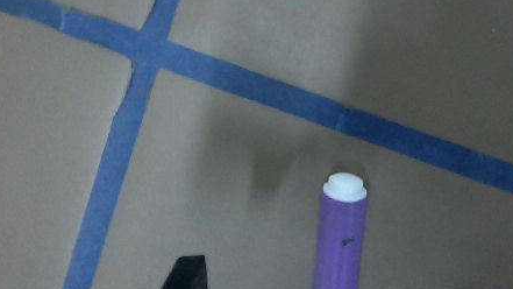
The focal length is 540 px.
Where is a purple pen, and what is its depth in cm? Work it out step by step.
Position in the image: (344, 192)
Opposite edges: (317, 260), (360, 264)
Span in pixels = √((360 − 317)² + (264 − 260)²) = 43 px
Real span ≈ 1.5 cm
Distance = focal length × real span / span in pixels = 540 × 1.5 / 43 = 18.8 cm
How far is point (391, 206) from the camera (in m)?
0.203
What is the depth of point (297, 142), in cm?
20.1
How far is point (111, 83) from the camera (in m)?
0.200
